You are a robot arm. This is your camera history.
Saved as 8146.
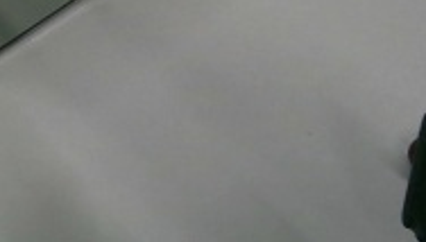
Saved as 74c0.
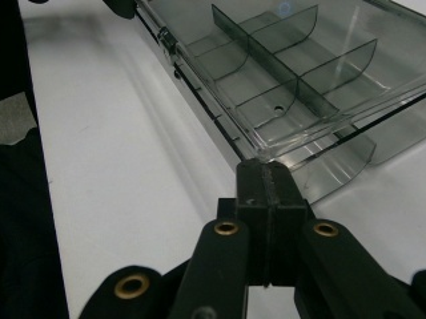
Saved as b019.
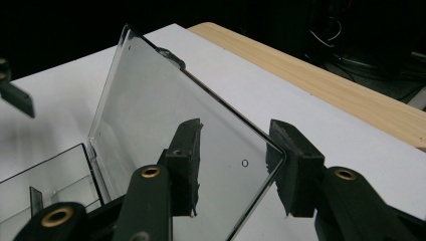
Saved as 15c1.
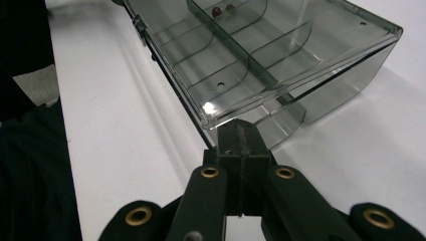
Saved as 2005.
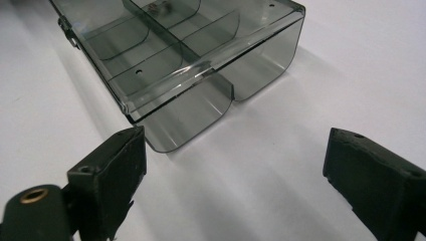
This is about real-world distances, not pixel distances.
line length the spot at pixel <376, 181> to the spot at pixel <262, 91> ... 10.5 cm
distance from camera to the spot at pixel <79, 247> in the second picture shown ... 15.7 cm
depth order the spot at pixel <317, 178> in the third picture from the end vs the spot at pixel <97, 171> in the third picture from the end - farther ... the spot at pixel <97, 171> in the third picture from the end
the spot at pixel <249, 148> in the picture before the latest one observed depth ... 7.7 cm
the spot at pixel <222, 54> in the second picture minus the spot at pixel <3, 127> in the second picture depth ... -102.3 cm
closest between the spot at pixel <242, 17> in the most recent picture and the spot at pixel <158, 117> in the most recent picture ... the spot at pixel <158, 117> in the most recent picture
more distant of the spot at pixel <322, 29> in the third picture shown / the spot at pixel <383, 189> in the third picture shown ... the spot at pixel <322, 29> in the third picture shown
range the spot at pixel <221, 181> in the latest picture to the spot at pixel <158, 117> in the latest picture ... 5.3 cm
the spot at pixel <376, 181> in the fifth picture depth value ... 6.6 cm
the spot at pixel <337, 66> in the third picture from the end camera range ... 150.5 cm
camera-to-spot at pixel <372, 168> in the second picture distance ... 15.2 cm
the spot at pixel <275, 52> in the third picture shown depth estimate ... 44.5 cm
